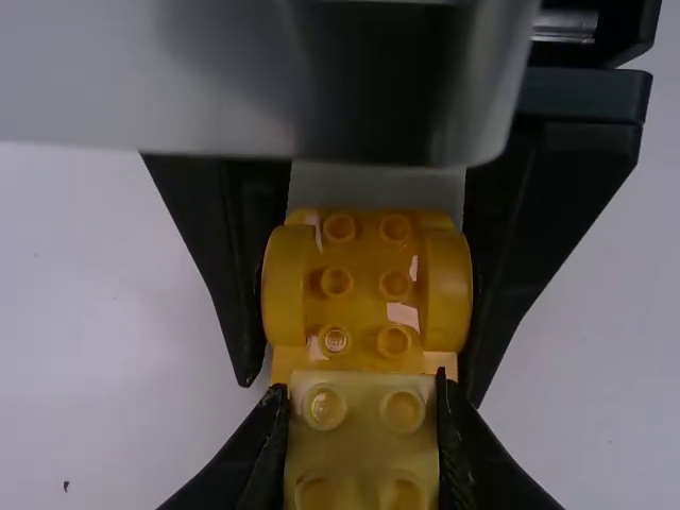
How far is the pale yellow block at pixel (362, 444) from me, looking through this camera?
a. 5.5 cm
b. 8.5 cm
b
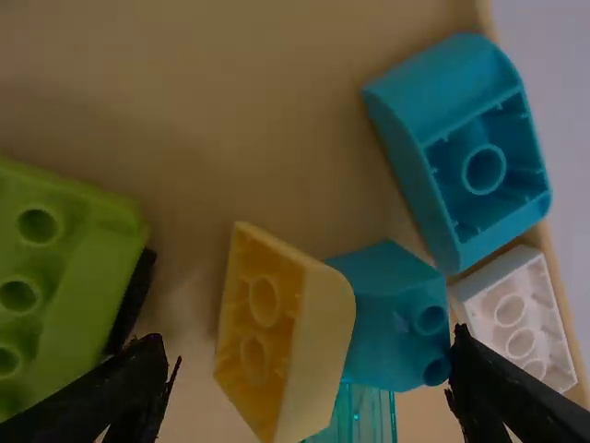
How far is the yellow sloped block at pixel (286, 341) from me, looking through this camera?
a. 8.1 cm
b. 13.6 cm
a
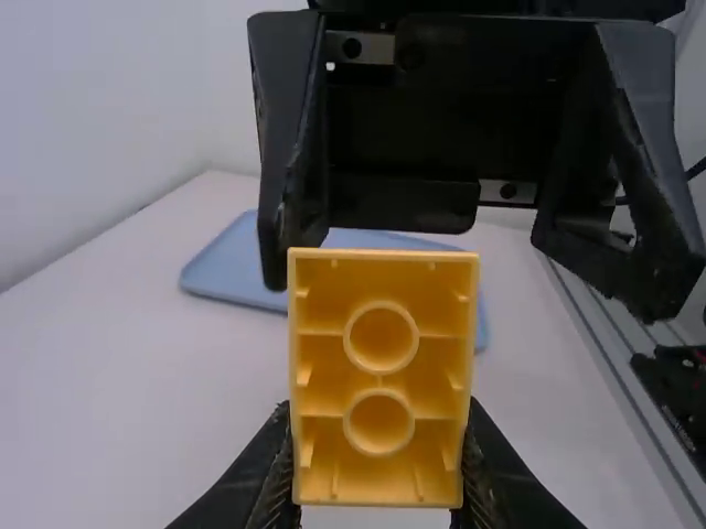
How far is the surface at (278, 425) from me, looking through this camera?
a. 13.7 cm
b. 7.7 cm
b
